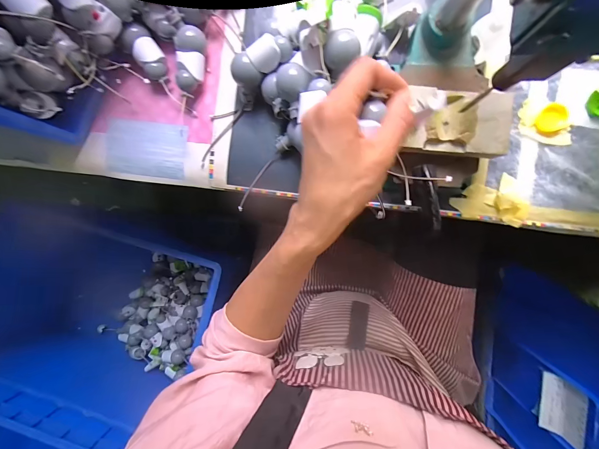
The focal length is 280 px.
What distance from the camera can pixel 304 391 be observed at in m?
0.234

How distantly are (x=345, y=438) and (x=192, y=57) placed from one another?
40.4 cm

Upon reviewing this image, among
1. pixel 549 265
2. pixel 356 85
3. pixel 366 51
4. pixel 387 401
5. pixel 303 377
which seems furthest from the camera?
pixel 549 265

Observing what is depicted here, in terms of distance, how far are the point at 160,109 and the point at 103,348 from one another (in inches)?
34.70

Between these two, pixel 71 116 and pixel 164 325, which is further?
pixel 164 325

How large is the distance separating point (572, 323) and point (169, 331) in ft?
2.879

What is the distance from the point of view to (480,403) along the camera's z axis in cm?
72.7

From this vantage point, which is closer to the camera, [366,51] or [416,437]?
[416,437]

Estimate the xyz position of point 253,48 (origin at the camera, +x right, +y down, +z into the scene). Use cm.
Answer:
(-4.9, -18.8, 29.9)

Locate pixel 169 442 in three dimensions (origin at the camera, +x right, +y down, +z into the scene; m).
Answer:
(-0.100, 0.167, 0.214)

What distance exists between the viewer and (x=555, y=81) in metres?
0.313

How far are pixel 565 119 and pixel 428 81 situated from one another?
0.154 metres

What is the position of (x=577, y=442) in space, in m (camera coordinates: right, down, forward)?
(0.468, 0.367, 0.471)

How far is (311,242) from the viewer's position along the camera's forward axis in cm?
21.4

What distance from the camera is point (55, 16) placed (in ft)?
0.959

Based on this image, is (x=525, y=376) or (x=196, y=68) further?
(x=525, y=376)

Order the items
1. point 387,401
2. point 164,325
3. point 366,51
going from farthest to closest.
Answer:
point 164,325 → point 366,51 → point 387,401

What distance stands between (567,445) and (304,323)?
19.95 inches

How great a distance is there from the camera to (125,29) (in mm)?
331

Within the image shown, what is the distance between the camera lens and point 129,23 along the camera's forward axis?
325 millimetres

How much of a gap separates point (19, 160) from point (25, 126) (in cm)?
12.6

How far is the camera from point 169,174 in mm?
368

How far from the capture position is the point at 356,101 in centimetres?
19.1
